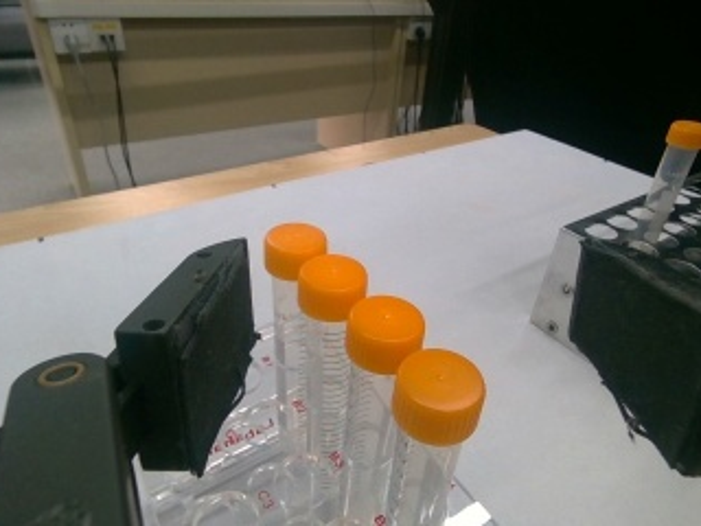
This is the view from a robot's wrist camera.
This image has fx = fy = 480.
Work out how far the wall socket at (88, 36) is from the camera's viewpoint.
a) 3 feet
b) 6 feet
c) 9 feet
d) 4 feet
d)
Along the viewing direction, how far away is point (397, 31)?
a) 3 feet
b) 6 feet
c) 1 foot
b)
Which sits further from the lens, point (20, 119) or point (397, 481)?
a) point (20, 119)
b) point (397, 481)
a)
